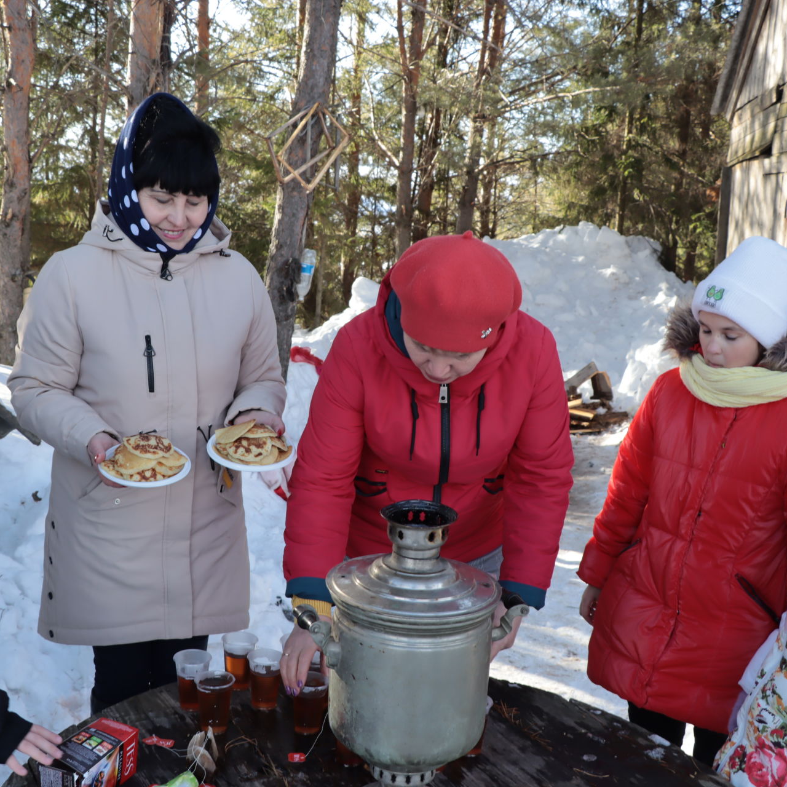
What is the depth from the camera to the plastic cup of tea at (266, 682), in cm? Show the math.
Edge pixels: (263, 647), (263, 710)
Real size across the view ≈ 15.2 cm
Size in the image = 710 - 647 = 63 px
Focal length ≈ 810 px
Distance from the camera = focal length * real size / size in the image = 810 * 15.2 / 63 = 195.4 cm
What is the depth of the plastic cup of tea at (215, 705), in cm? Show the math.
Edge pixels: (215, 670), (215, 733)
Real size across the view ≈ 14.7 cm
Size in the image = 733 - 670 = 63 px
Distance from the camera = focal length * real size / size in the image = 810 * 14.7 / 63 = 189.0 cm
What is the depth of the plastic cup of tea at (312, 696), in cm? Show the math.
Edge pixels: (312, 666), (312, 734)
Real size across the view ≈ 15.9 cm
Size in the image = 734 - 666 = 68 px
Distance from the camera = focal length * real size / size in the image = 810 * 15.9 / 68 = 189.4 cm
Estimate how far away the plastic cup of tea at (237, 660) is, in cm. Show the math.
Edge pixels: (239, 631), (244, 689)
Real size across the view ≈ 15.0 cm
Size in the image = sqrt((244 - 239)^2 + (689 - 631)^2) = 58 px
Distance from the camera = focal length * real size / size in the image = 810 * 15.0 / 58 = 209.5 cm
